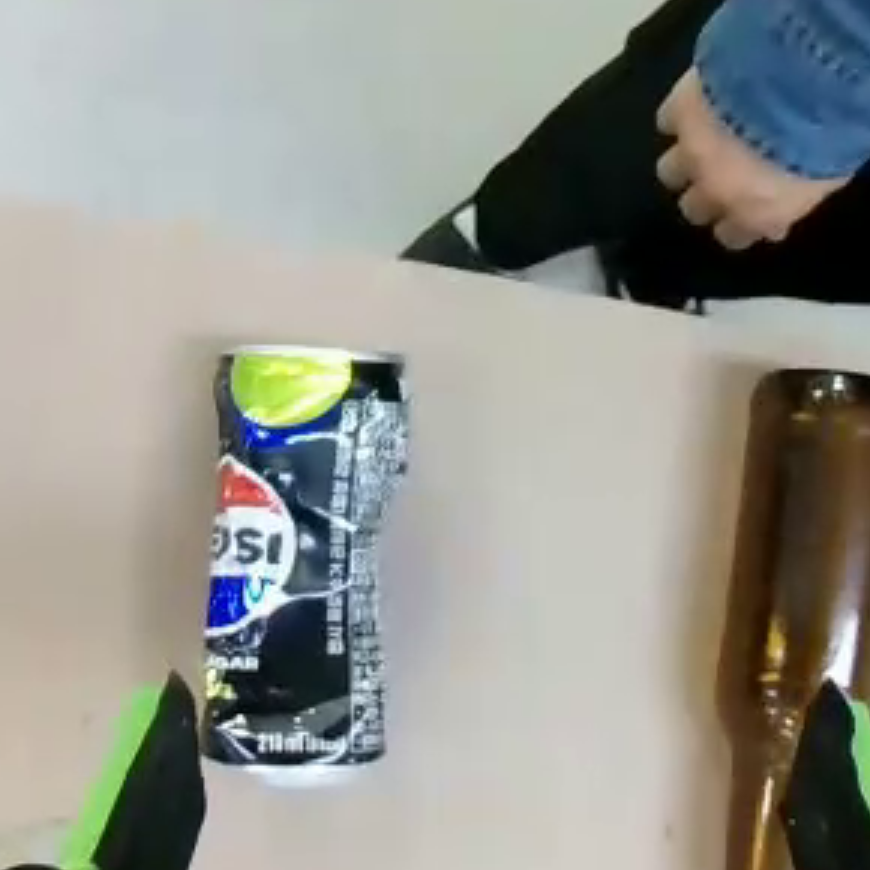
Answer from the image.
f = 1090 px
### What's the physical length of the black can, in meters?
0.109

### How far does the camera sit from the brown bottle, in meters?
0.310

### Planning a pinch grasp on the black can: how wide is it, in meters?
0.042

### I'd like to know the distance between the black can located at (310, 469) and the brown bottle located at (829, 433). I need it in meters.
0.156

